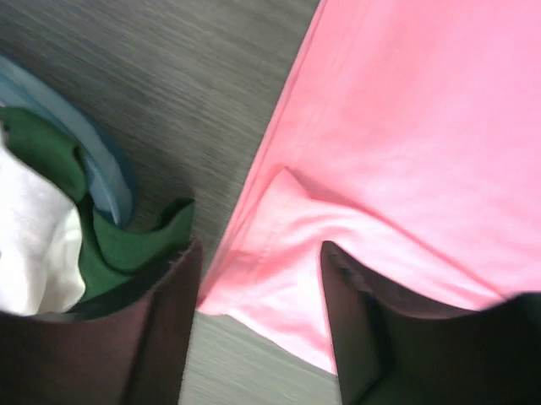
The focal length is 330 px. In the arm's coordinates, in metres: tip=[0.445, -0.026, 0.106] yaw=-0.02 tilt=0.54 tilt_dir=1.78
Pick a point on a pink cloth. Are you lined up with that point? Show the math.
Pink cloth: pixel (399, 155)
Where the gripper would land: (281, 186)
Error right in the picture: about 0.077 m
Error up in the picture: about 0.025 m
Picture right, in the arm's axes = (cos(yaw), sin(yaw)) = (cos(-0.02), sin(-0.02)) = (1.000, -0.020)
Picture up, in the arm's axes = (-sin(yaw), cos(yaw)) = (0.020, 1.000)
Move = error right * picture right + error up * picture up = 0.077 * (1.000, -0.020) + 0.025 * (0.020, 1.000) = (0.077, 0.023) m
Target = tip + move = (0.445, -0.026) + (0.077, 0.023) = (0.522, -0.003) m
Distance to move = sqrt(0.077^2 + 0.023^2) = 0.080 m
Lined up (within 0.02 m)? 0.080 >= 0.02, so no
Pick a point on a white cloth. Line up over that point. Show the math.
White cloth: pixel (42, 282)
Where the gripper would land: (281, 186)
Error right in the picture: about -0.112 m
Error up in the picture: about -0.026 m
Picture right, in the arm's axes = (cos(yaw), sin(yaw)) = (cos(-0.02), sin(-0.02)) = (1.000, -0.020)
Picture up, in the arm's axes = (-sin(yaw), cos(yaw)) = (0.020, 1.000)
Move = error right * picture right + error up * picture up = -0.112 * (1.000, -0.020) + (-0.026) * (0.020, 1.000) = (-0.113, -0.024) m
Target = tip + move = (0.445, -0.026) + (-0.113, -0.024) = (0.332, -0.050) m
Distance to move = sqrt((-0.113)^2 + (-0.024)^2) = 0.116 m
Lined up already (within 0.02 m)? 0.116 >= 0.02, so no
